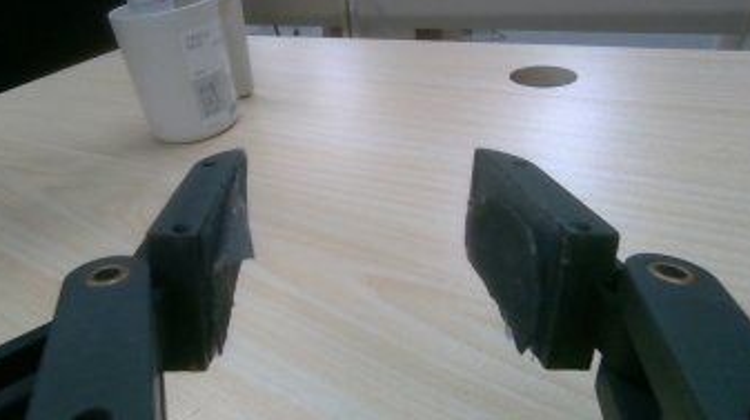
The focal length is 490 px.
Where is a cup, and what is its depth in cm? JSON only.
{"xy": [170, 36], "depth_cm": 31.8}
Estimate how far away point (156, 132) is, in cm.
36.5
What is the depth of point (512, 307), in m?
0.08
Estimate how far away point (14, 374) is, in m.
0.06
